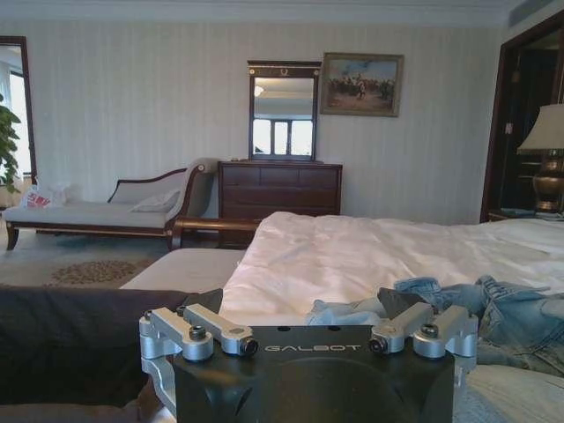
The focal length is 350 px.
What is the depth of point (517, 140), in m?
3.414
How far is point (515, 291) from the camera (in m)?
0.522
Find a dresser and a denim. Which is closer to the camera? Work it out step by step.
Dresser: pixel (256, 189), depth ≈ 326.8 cm
Denim: pixel (522, 319), depth ≈ 51.5 cm
Comparison: 51.5 < 326.8
Closer: denim
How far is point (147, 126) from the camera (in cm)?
368.3
